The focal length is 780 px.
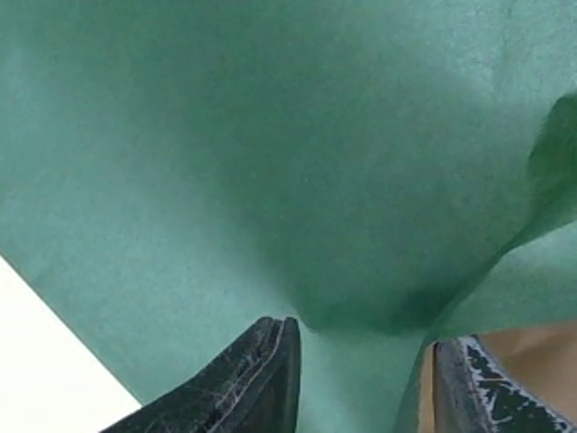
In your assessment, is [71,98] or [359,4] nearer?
[359,4]

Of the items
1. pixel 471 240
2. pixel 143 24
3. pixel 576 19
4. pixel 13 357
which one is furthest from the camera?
pixel 13 357

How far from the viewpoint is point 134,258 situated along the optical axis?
0.249 m

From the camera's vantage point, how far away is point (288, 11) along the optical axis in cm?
21.2

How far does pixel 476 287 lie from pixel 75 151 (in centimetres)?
15.9

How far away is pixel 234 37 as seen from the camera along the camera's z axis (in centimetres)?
22.4

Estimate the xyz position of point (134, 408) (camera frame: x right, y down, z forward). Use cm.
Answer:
(-6.7, 8.6, 36.6)

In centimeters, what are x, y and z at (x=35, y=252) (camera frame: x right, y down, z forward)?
(-8.0, 1.2, 26.5)

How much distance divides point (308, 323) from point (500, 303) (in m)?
0.091

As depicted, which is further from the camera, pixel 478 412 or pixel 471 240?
pixel 471 240

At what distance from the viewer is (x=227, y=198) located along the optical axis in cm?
23.1

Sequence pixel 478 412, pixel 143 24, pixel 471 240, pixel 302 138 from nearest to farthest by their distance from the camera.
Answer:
pixel 478 412, pixel 471 240, pixel 302 138, pixel 143 24

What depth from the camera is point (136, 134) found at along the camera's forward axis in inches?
9.70

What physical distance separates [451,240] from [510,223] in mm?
17

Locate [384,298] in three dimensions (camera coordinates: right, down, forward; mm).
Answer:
(26, 21, 204)

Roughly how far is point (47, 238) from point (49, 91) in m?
0.047

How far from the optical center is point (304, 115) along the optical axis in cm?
21.4

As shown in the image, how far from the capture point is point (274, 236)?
22.5 cm

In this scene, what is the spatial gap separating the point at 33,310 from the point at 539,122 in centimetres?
27.4

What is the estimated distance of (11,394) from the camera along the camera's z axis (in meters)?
0.383

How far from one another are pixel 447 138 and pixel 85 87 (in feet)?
0.398

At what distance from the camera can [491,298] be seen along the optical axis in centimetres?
13.5

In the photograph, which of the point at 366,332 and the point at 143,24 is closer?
the point at 366,332
